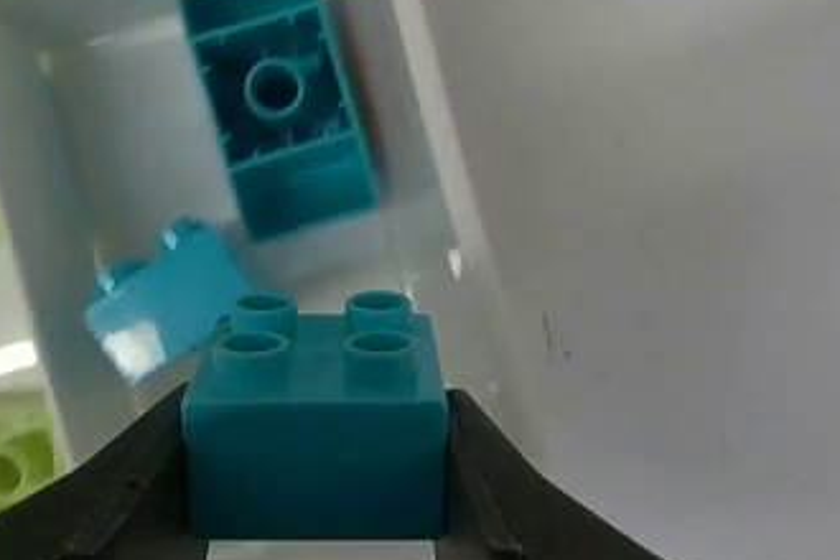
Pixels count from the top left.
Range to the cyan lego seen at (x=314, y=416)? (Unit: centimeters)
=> about 12.1 cm
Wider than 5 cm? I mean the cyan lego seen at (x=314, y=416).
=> no
